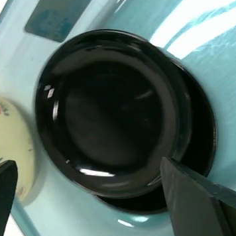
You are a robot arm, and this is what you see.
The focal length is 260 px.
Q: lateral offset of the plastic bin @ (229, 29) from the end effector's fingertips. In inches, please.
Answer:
Right: 4 inches
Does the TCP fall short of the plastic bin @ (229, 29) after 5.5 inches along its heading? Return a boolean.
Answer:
False
